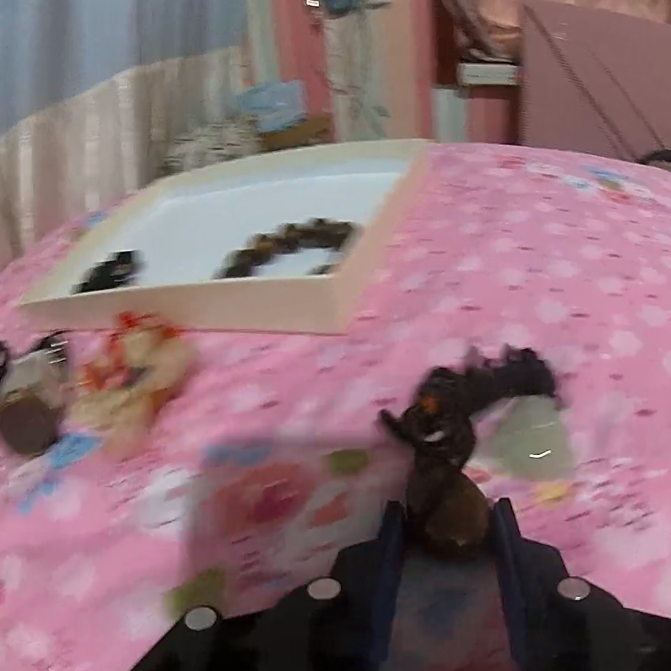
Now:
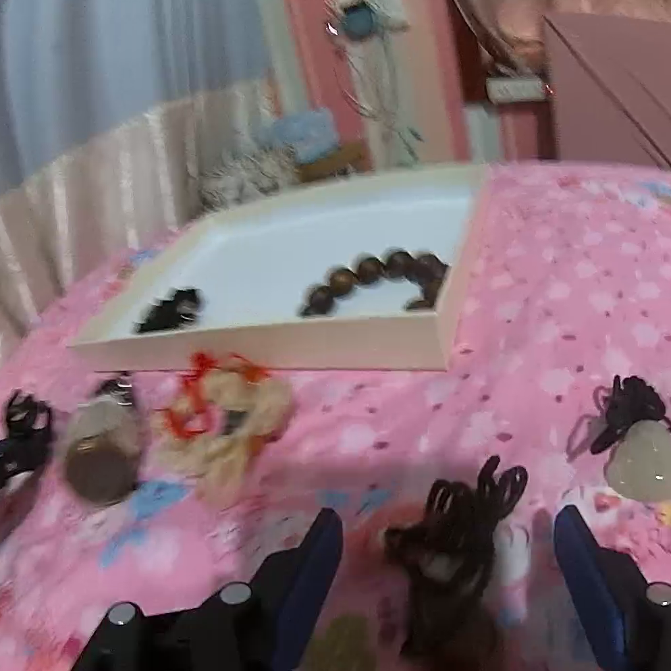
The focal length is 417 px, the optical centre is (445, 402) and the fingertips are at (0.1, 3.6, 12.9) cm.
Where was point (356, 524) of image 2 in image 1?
[233, 479]
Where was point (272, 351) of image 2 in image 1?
[187, 312]
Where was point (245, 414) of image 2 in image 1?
[148, 370]
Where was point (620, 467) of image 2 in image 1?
[495, 441]
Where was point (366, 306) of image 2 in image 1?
[278, 270]
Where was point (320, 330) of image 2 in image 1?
[227, 291]
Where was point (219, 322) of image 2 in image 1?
[147, 283]
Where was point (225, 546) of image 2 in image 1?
[119, 496]
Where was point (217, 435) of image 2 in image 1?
[120, 389]
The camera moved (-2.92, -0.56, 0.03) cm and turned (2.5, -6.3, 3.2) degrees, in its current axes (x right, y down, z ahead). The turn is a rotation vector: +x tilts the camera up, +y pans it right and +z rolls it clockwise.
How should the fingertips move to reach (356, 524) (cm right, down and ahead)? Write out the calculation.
In image 1: (233, 479)
Lens distortion: too large to triangulate
Depth by eye ≈ 14.4 cm
Right of the camera ≈ -3.2 cm
Down from the camera ≈ 4.4 cm
Offset = (right, down, depth) - fingertips = (-3.2, 4.4, 14.4) - (0.1, 3.6, 12.9) = (-3.3, 0.8, 1.5) cm
Between the fingers? maybe
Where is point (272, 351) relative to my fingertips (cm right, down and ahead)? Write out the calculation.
In image 1: (187, 312)
Lens distortion: too large to triangulate
Depth by eye ≈ 20.5 cm
Right of the camera ≈ -9.1 cm
Down from the camera ≈ -2.7 cm
Offset = (right, down, depth) - fingertips = (-9.1, -2.7, 20.5) - (0.1, 3.6, 12.9) = (-9.2, -6.3, 7.6) cm
Between the fingers? no
